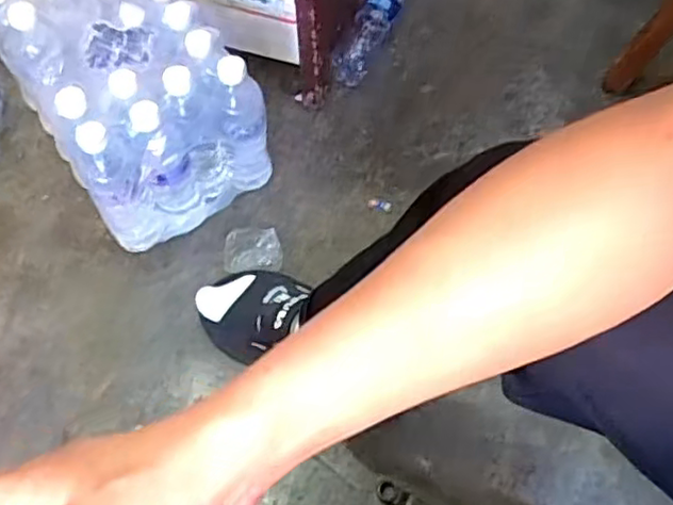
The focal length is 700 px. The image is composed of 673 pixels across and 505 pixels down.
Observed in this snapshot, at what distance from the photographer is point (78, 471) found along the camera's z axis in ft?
0.927

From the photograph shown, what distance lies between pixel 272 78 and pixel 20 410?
0.587 m

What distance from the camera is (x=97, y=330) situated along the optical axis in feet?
2.917

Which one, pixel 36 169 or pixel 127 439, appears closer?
pixel 127 439

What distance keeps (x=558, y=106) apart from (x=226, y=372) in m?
0.631

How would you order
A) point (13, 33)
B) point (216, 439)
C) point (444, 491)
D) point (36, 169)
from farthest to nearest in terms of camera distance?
1. point (36, 169)
2. point (13, 33)
3. point (444, 491)
4. point (216, 439)

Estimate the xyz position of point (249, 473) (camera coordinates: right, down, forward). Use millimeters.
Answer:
(-37, 93, 295)

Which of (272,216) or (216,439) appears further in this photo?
(272,216)

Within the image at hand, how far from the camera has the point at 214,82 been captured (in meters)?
0.820

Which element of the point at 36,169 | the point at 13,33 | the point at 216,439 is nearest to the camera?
the point at 216,439

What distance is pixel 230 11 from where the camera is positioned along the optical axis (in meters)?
1.029

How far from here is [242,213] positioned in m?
0.954

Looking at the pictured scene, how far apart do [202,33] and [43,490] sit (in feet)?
2.130

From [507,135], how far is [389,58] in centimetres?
22.2

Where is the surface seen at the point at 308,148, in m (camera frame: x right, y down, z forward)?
(-0.042, -0.155, 1.028)

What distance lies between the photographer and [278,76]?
42.13 inches

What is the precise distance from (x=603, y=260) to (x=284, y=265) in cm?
63.6

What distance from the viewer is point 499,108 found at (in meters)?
1.069

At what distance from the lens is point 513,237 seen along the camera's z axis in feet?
0.978

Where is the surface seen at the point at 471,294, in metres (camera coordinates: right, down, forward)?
(0.057, 0.017, 0.296)

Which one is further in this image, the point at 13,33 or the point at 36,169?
the point at 36,169

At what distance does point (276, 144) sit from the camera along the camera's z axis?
1037 mm

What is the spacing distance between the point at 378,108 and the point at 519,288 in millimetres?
789
